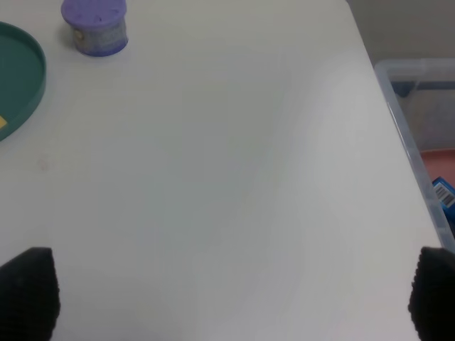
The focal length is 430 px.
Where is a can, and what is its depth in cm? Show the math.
Location: (95, 20)
Edge pixels: (72, 28), (125, 28)
Apparent size = 125 − 72 = 53 px
Physical size ≈ 6.2 cm
Distance = focal length × physical size ÷ apparent size = 430 × 6.2 ÷ 53 = 50.3 cm
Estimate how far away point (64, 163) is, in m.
0.442
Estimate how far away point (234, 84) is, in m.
0.519
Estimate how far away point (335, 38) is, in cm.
57.5
